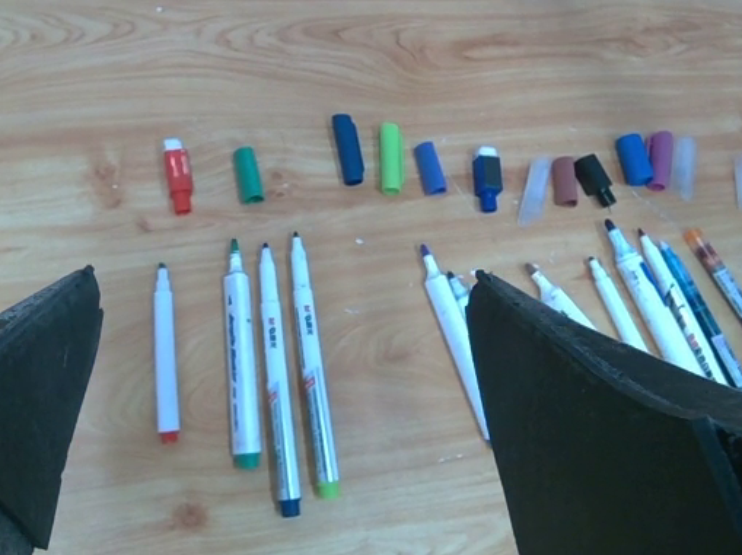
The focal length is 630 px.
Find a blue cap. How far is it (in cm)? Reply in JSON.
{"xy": [341, 123], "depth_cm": 36.4}
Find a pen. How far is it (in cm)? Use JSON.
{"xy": [303, 293], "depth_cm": 32.3}
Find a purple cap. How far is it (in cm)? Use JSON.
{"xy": [664, 140], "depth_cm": 40.7}
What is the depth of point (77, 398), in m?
0.13
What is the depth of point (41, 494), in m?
0.11
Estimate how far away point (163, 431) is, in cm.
28.6
